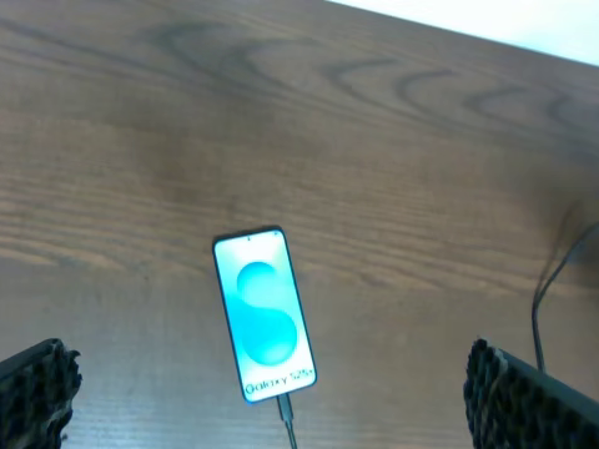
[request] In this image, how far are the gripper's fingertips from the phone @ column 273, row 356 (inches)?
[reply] About 12.2 in straight-line.
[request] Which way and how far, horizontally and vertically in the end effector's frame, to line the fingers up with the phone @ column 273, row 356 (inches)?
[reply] It's 0.1 in left and 8.4 in down.
